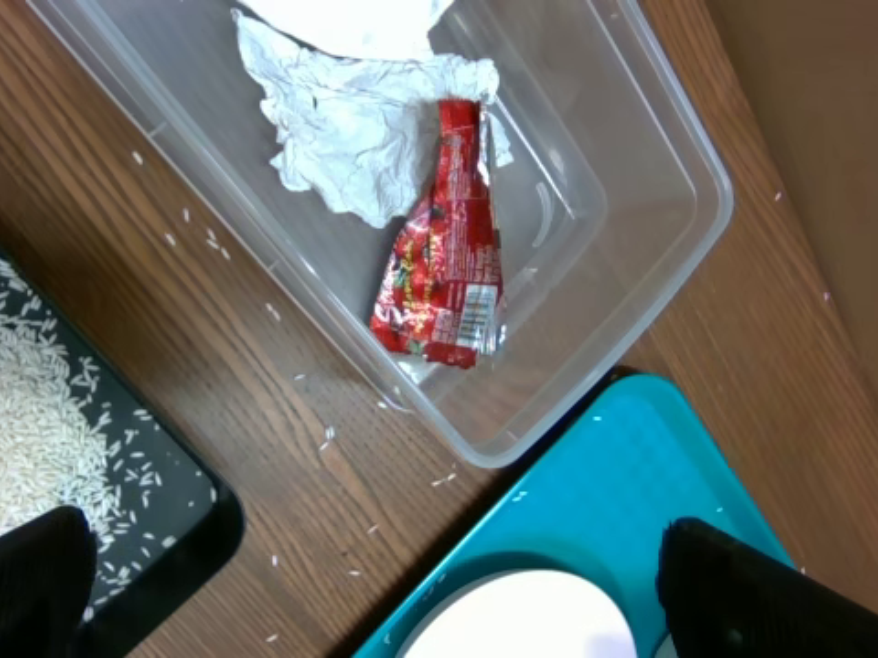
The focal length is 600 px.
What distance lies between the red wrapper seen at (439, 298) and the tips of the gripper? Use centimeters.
~22.7 cm.

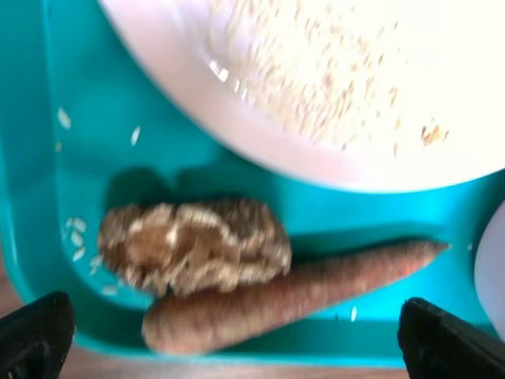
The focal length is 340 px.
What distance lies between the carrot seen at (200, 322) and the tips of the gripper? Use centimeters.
~3.7 cm.

